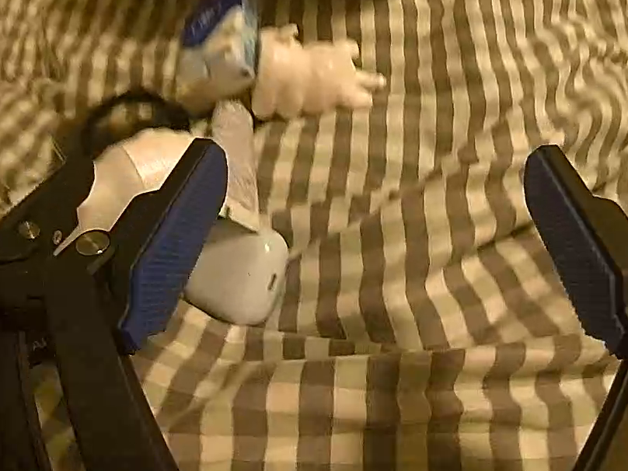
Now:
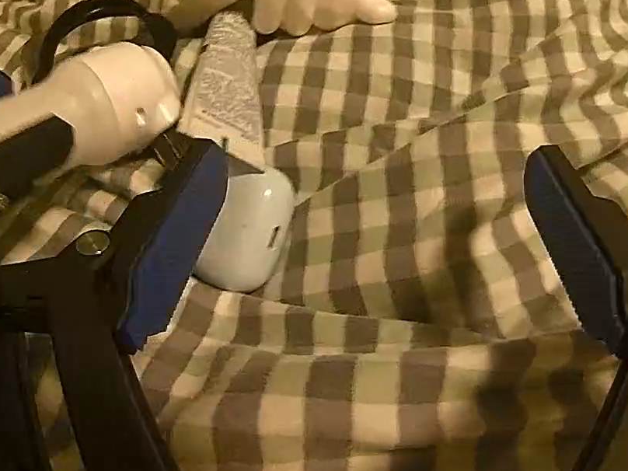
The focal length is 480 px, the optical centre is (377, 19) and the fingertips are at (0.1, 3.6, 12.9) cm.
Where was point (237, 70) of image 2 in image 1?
[238, 152]
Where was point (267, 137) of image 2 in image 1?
[265, 206]
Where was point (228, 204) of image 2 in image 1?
[236, 257]
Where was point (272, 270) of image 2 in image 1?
[271, 309]
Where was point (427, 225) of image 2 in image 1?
[392, 272]
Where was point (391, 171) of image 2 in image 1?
[364, 231]
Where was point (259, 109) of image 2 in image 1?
[256, 184]
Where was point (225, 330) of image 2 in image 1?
[235, 353]
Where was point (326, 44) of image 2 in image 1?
[314, 128]
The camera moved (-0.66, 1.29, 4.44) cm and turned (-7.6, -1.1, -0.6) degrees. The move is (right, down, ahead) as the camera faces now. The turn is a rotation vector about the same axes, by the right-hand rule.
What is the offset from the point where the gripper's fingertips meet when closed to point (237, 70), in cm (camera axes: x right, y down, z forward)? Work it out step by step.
Match in image 1: (238, 152)
Lens distortion: too large to triangulate
Depth ≈ 17.9 cm
Right of the camera ≈ -5.4 cm
Down from the camera ≈ 2.0 cm
From the fingertips = (right, down, depth) - fingertips = (-5.4, 2.0, 17.9) - (0.1, 3.6, 12.9) = (-5.5, -1.6, 5.0) cm
Would the fingertips close on that exact spot? no
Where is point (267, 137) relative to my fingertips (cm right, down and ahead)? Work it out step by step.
Match in image 1: (265, 206)
Lens distortion: too large to triangulate
Depth ≈ 18.3 cm
Right of the camera ≈ -4.3 cm
Down from the camera ≈ 4.7 cm
From the fingertips = (right, down, depth) - fingertips = (-4.3, 4.7, 18.3) - (0.1, 3.6, 12.9) = (-4.4, 1.1, 5.4) cm
Would the fingertips close on that exact spot? no
